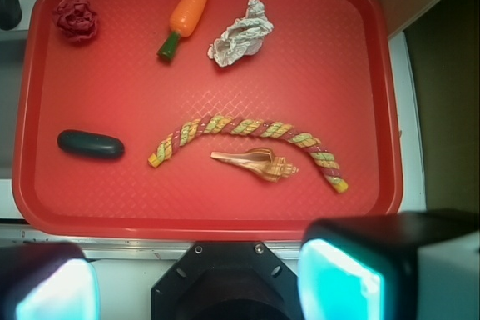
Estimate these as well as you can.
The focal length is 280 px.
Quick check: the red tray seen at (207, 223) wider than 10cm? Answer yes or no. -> Yes
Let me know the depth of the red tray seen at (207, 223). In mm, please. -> The camera is 257mm from the red tray seen at (207, 223).
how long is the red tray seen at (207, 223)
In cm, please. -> 37.2cm.
